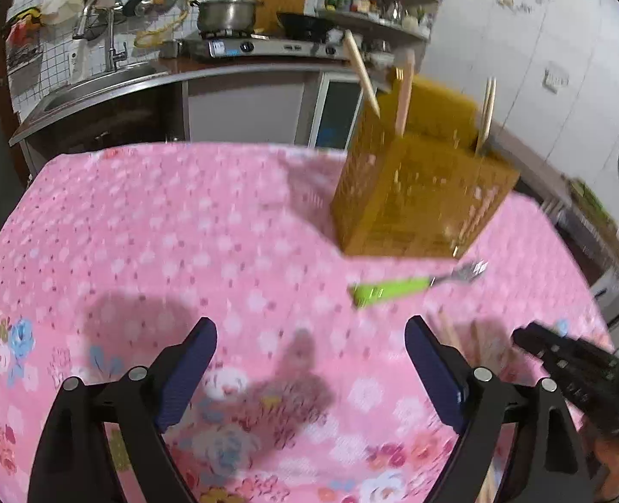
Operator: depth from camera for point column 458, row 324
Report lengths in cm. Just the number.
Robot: 21.9
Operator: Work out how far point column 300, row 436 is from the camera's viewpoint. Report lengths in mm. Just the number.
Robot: 140
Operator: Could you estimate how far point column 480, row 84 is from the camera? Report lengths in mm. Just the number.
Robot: 1092
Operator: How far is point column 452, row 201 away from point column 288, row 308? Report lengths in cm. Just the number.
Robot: 16.6
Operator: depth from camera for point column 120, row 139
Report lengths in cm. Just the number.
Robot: 68.6
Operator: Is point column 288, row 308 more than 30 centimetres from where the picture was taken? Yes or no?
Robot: No.
